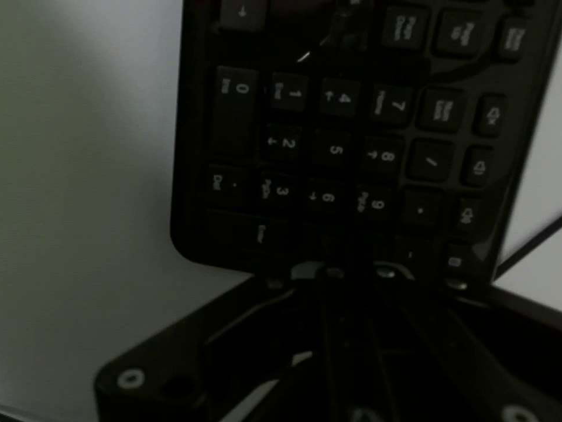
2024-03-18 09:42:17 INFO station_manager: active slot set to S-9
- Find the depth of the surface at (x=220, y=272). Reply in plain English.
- 20.1 centimetres from the camera.
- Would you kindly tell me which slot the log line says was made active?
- The log line says the active slot was set to S-9.
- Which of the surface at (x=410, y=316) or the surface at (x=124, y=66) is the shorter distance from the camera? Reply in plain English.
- The surface at (x=410, y=316), by the look of it.
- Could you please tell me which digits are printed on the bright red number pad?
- The number pad is actually black rather than red, and its keys show the digits 0 to 9.
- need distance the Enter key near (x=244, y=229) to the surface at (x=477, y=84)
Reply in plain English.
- roughly 10.4 centimetres
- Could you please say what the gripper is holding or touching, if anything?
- The gripper is right at the edge of the keyboard and overlaps it in view, but it isn't clear whether it is touching or holding it.
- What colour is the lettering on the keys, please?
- White or light grey
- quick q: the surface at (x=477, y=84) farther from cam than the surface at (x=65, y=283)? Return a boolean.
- false
